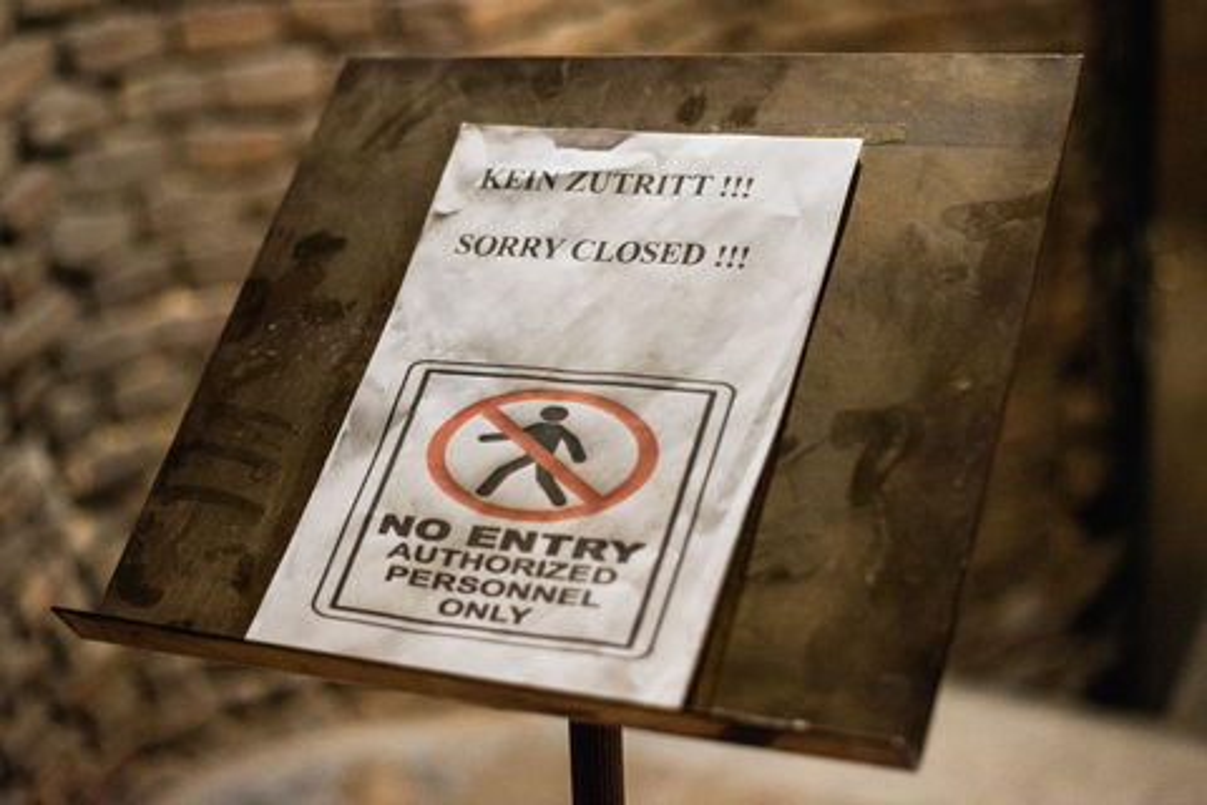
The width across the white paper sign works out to 193 mm.
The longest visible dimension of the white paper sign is 294 mm.
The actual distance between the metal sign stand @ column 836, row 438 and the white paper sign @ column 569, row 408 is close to 127 mm.
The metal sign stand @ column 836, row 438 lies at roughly 901 mm from the camera.
